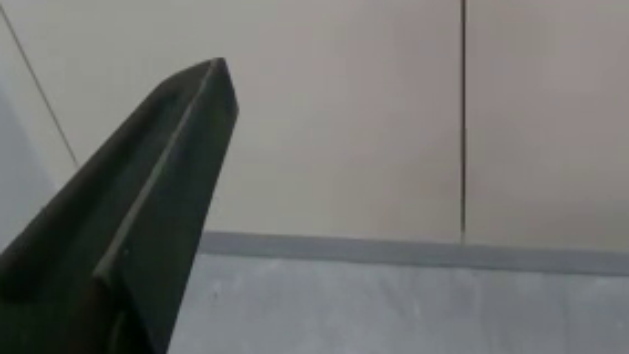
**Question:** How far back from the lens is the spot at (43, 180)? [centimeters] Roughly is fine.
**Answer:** Depth: 79 centimetres.

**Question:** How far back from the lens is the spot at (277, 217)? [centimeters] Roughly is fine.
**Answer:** Depth: 78 centimetres.

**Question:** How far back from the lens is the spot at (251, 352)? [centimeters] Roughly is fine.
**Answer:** Depth: 83 centimetres.

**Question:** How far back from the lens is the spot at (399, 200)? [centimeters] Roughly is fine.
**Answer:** Depth: 72 centimetres.

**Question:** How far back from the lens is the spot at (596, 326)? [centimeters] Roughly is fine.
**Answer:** Depth: 77 centimetres.

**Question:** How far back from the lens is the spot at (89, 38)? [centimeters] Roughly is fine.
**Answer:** Depth: 65 centimetres.

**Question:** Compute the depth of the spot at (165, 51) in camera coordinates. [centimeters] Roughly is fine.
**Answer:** It's roughly 65 centimetres from the lens.

